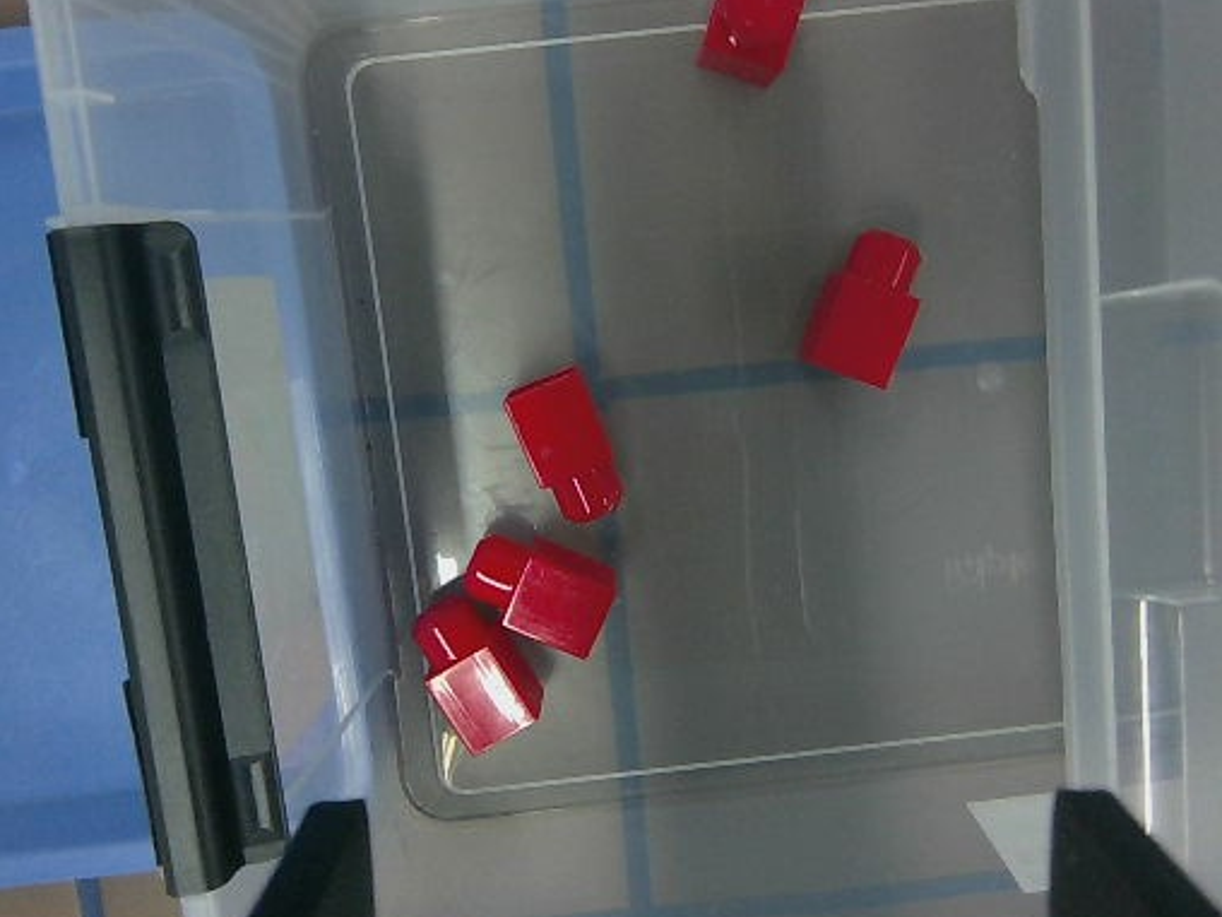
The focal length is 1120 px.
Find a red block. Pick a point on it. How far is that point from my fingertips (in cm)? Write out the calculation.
Where the fingertips would meet: at (704, 818), depth ≈ 16.0 cm
Red block: at (864, 311), depth ≈ 41.7 cm
Ahead = object depth - fingertip depth = 41.7 - 16.0 = 25.7 cm
Right of the fingertips ≈ 8.0 cm
Down from the fingertips ≈ -9.7 cm
Straight-line distance = √(ahead² + right² + down²) = √(25.7² + 8.0² + (-9.7)²) = 28.6 cm
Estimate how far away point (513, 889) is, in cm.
48.6
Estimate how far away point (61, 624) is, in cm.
46.4
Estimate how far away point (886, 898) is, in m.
0.491
